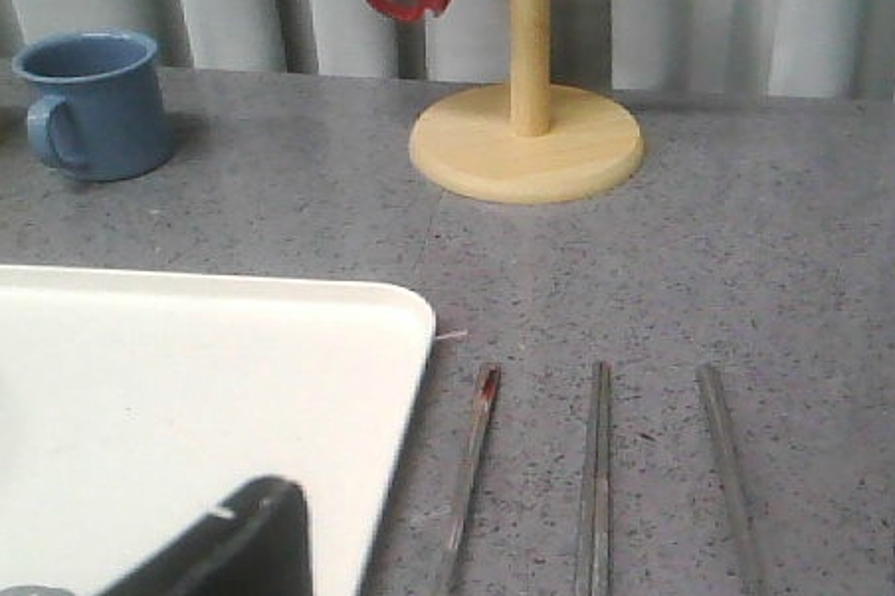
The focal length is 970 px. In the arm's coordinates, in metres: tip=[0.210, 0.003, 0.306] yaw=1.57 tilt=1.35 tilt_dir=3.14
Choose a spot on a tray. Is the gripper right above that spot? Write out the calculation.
Tray: at (129, 395)
Spot straight below the gripper: below the picture
Error right in the picture ~ -0.207 m
Error up in the picture ~ 0.244 m
Picture right, in the arm's axes = (cos(yaw), sin(yaw)) = (cos(1.57), sin(1.57)) = (0.001, 1.000)
Picture up, in the arm's axes = (-sin(yaw), cos(yaw)) = (-1.000, 0.001)
Move = error right * picture right + error up * picture up = -0.207 * (0.001, 1.000) + 0.244 * (-1.000, 0.001) = (-0.244, -0.207) m
New position = tip + move = (0.210, 0.003) + (-0.244, -0.207) = (-0.034, -0.204) m
Distance to move = sqrt((-0.244)**2 + (-0.207)**2) = 0.320 m
Lined up (within 0.02 m)? 0.320 >= 0.02, so no
